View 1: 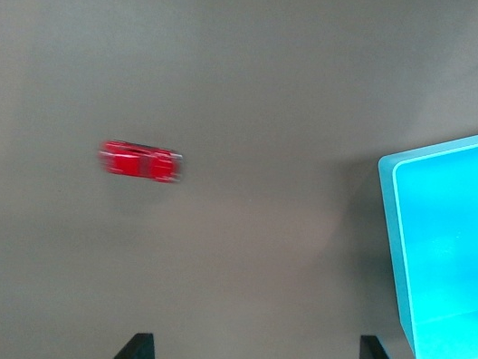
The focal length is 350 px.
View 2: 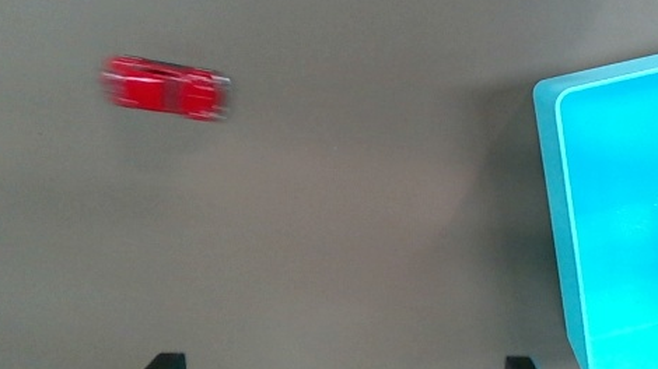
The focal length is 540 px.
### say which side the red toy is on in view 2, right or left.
left

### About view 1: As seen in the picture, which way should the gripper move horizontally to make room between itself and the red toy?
right

